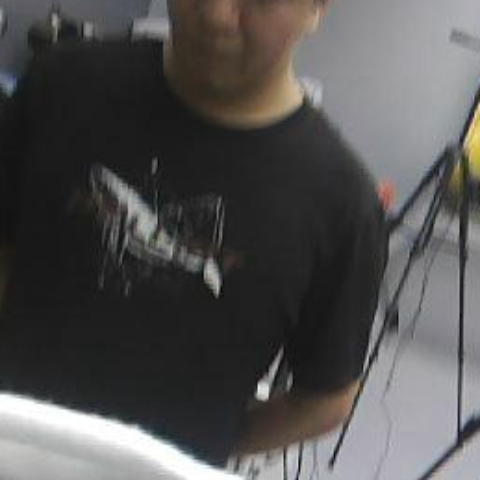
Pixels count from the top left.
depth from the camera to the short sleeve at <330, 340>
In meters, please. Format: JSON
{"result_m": 0.97}
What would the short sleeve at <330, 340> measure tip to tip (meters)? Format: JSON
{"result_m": 0.22}
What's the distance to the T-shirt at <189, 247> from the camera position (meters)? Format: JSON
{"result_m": 0.89}
